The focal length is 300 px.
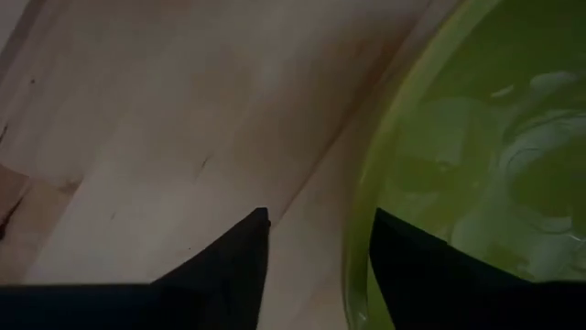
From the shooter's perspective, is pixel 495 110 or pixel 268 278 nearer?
pixel 495 110

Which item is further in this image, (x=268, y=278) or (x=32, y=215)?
(x=268, y=278)

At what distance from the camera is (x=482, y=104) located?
5.62 inches

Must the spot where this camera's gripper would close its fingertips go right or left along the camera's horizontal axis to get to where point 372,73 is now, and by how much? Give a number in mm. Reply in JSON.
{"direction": "right", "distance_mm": 31}

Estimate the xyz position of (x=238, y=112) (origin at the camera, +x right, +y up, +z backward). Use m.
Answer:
(-0.028, 0.028, -0.149)

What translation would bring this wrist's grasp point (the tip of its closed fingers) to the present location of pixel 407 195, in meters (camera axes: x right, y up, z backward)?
(0.045, 0.006, -0.035)

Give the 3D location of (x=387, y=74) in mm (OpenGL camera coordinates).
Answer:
(51, 51, -162)

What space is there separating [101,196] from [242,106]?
0.082 meters

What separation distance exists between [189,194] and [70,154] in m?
0.056

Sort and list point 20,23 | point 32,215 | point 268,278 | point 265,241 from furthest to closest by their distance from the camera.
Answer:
point 268,278 > point 32,215 > point 20,23 > point 265,241

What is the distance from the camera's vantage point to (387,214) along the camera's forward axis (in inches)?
3.72

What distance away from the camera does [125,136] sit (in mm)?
139

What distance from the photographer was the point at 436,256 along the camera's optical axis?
0.222 feet

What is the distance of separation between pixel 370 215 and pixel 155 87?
111mm

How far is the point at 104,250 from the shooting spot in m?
0.153

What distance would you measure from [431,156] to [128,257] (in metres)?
0.165

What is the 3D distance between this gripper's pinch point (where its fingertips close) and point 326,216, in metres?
0.072

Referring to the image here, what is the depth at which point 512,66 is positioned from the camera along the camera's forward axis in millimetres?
136

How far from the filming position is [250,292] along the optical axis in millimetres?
74

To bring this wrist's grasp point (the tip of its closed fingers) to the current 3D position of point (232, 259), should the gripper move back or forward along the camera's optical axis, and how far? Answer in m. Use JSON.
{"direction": "back", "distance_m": 0.046}

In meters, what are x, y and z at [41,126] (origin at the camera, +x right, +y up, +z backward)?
(-0.112, 0.019, -0.130)

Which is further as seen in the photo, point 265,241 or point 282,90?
point 282,90

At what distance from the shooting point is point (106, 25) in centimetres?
12.5

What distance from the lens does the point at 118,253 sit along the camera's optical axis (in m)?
0.155

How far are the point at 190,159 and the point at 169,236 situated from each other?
4.5 centimetres

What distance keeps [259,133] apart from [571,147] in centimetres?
16.6

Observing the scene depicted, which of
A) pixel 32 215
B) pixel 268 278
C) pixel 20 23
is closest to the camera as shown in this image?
pixel 20 23
